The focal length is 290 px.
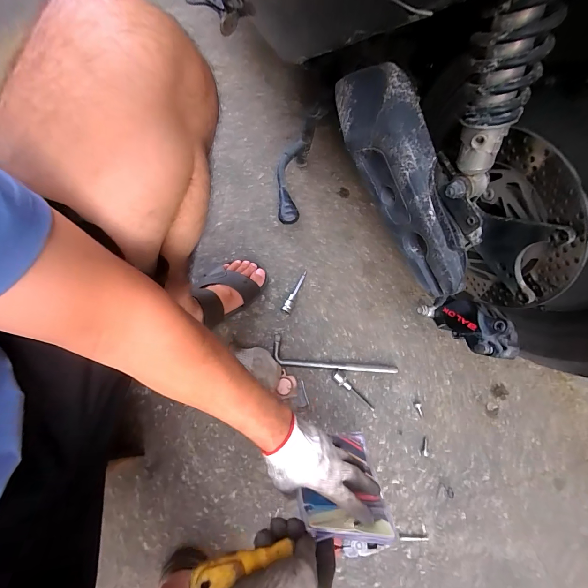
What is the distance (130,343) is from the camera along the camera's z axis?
0.237m

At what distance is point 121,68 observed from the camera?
194mm

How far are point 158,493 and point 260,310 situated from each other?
0.365 metres

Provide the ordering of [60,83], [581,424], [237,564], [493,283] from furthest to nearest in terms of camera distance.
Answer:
[581,424]
[493,283]
[237,564]
[60,83]

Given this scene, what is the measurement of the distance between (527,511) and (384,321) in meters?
0.401

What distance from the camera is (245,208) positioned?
684mm

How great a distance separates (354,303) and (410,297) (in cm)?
12.4

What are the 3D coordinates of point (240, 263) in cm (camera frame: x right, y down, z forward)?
(-11.0, -6.3, 60.4)

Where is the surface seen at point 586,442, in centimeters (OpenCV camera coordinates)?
(55.2, 28.1, 55.3)

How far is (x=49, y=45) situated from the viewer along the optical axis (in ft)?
0.618

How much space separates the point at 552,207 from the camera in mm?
279

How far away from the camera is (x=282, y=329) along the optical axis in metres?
0.593

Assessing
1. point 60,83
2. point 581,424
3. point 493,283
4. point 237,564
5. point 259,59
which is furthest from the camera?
point 259,59

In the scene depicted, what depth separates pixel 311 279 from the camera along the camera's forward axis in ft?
2.060

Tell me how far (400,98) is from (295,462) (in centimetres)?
43.4

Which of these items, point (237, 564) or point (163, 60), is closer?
point (163, 60)

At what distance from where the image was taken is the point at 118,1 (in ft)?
0.619

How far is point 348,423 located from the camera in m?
0.542

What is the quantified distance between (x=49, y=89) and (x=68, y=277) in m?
0.126

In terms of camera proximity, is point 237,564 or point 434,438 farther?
point 434,438

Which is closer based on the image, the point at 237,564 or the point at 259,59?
the point at 237,564

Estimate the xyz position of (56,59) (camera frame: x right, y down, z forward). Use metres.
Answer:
(-0.152, -0.151, 0.188)

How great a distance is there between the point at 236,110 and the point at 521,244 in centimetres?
75.0
